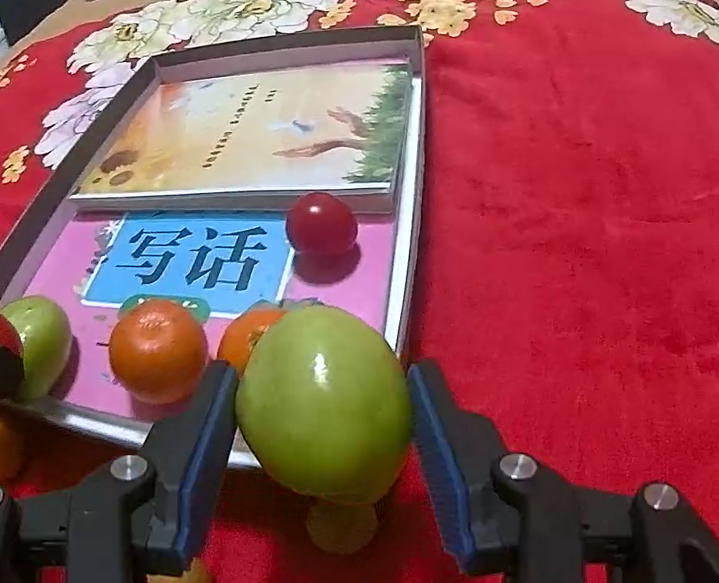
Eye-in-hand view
Need depth of point <460, 413> from the camera.
~3.9 inches
Please tell me the depth of the red blanket located at <654, 287> as seen from the camera.
~7.5 inches
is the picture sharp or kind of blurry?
it's a bit soft and grainy, but the main things are still easy to make out.
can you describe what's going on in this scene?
a black gripper is holding a round green fruit near the edge of a shallow box lid. inside the lid there are books and some other fruit, including an orange one and a small red one. it all sits on a red cloth with a floral pattern.
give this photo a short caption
gripper at work over a red cloth
Report the depth value at the large green fruit located at <324, 400>.
~4.1 inches
How far does point <188, 289> lie from the point of view of this shot?
~9.0 inches
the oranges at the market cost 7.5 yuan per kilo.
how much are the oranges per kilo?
7.5 yuan
